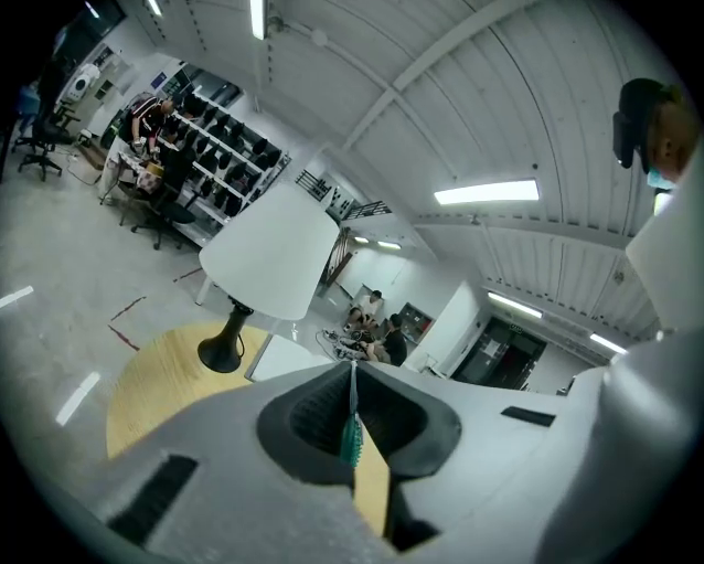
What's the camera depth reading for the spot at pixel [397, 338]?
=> about 2.44 metres
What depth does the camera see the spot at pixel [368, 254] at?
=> about 6.63 metres
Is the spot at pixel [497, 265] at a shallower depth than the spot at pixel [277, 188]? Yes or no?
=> no
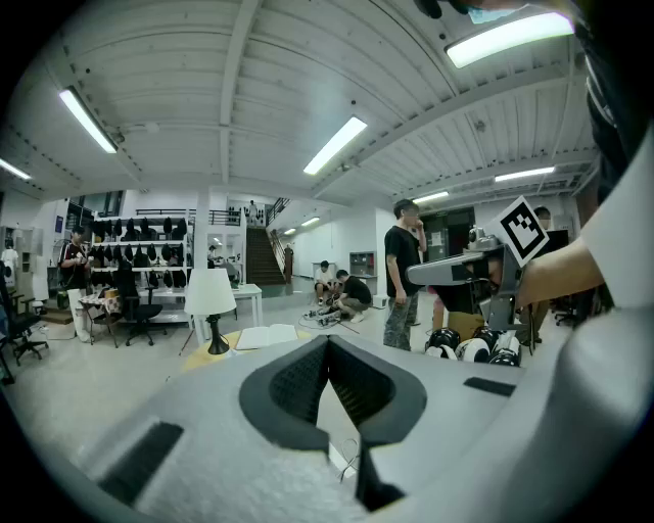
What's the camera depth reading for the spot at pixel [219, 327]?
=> about 2.21 metres
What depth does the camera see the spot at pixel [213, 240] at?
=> about 7.44 metres
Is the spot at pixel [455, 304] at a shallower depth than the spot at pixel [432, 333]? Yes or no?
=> yes
